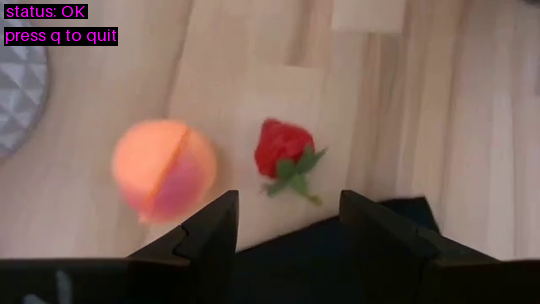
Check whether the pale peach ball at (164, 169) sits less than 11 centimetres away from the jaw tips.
Yes.

